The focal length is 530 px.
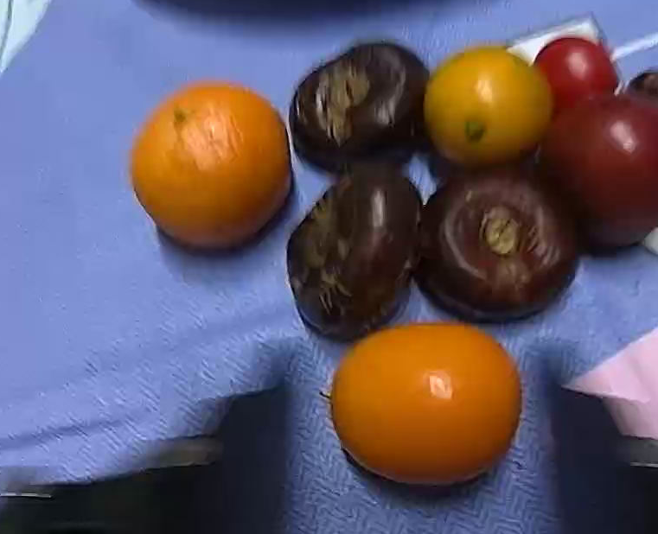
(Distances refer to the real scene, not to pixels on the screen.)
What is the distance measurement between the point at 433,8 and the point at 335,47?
0.143ft

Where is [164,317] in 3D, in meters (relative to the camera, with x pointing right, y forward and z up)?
(-0.048, 0.149, -0.015)

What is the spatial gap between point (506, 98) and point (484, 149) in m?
0.014

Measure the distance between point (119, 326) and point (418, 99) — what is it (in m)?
0.110

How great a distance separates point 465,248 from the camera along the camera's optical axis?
12.2 cm

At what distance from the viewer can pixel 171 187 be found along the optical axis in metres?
0.131

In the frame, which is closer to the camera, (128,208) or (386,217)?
(386,217)

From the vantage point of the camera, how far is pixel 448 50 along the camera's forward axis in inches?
6.94

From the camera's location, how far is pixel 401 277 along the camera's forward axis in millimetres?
117

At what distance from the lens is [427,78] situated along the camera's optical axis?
0.494 ft

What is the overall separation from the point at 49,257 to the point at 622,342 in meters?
0.180

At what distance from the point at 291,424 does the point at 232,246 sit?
55 mm

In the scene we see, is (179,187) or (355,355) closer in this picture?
(355,355)

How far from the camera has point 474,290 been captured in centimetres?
12.0

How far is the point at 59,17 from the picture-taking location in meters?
0.241

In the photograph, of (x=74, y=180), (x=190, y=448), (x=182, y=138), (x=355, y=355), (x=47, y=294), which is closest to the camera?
(x=190, y=448)

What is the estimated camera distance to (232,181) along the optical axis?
0.132 m

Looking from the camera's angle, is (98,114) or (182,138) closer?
(182,138)

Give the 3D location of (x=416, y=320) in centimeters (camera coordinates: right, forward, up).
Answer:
(2.2, 13.5, -1.4)

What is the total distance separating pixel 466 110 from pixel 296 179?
0.058 m

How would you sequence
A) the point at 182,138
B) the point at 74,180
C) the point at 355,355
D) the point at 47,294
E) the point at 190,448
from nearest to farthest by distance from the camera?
the point at 190,448 → the point at 355,355 → the point at 182,138 → the point at 47,294 → the point at 74,180

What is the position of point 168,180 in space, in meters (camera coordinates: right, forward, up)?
(-0.042, 0.131, 0.021)

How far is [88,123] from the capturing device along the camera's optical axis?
19.3 centimetres
